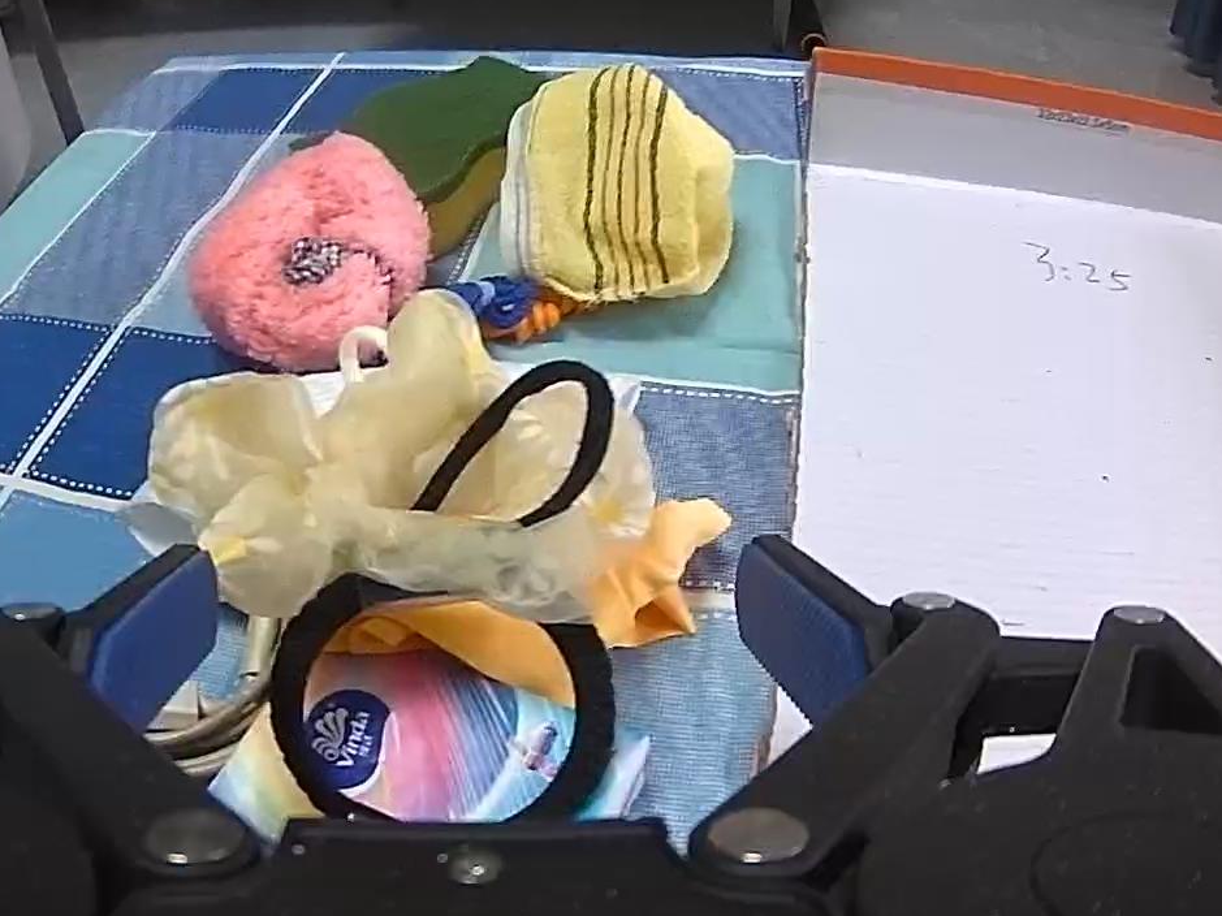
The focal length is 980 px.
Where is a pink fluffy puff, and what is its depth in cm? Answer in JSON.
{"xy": [320, 247], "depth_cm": 28.3}
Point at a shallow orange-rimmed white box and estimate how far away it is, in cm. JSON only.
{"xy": [1115, 346], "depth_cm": 26.4}
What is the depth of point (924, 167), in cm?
33.6
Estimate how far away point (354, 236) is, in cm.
28.9
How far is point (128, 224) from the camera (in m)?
0.376
